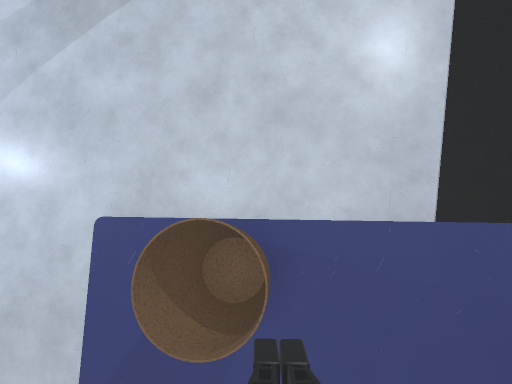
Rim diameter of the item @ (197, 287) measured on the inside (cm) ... 8.5cm
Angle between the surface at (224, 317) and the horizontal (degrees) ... 84 degrees
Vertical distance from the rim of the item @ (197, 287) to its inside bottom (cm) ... 13.0cm
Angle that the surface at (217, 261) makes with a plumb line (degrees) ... 90 degrees
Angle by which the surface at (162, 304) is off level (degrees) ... 87 degrees
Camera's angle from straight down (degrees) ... 10 degrees
